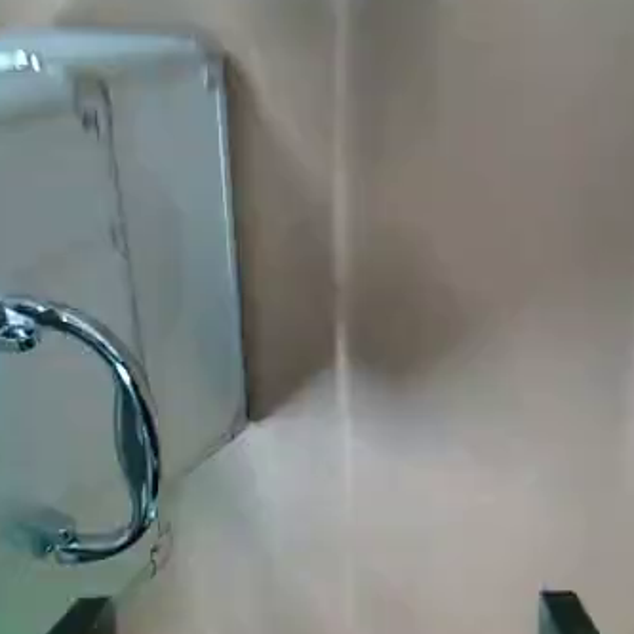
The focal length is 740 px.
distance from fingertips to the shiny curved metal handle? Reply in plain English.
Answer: Distance from the fingertips to the shiny curved metal handle: 19.0 cm.
